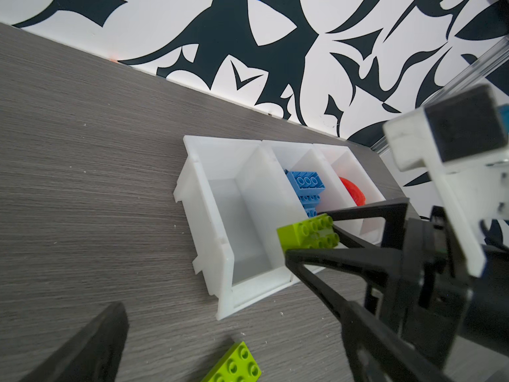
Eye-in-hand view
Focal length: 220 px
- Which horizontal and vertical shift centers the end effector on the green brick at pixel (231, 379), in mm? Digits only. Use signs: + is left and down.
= [-1, +147]
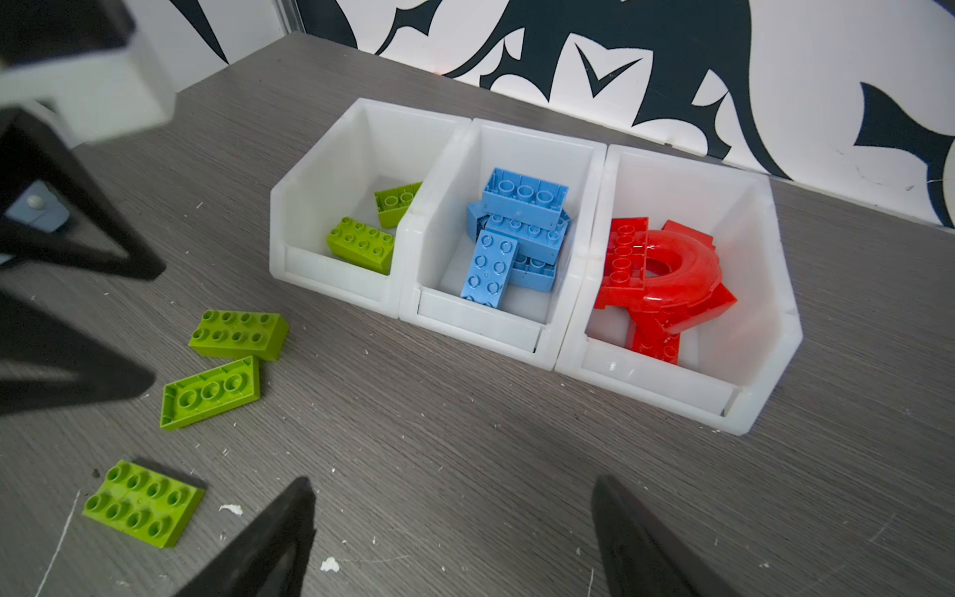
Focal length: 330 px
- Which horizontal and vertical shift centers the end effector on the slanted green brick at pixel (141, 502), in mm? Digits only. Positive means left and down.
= [+201, +117]
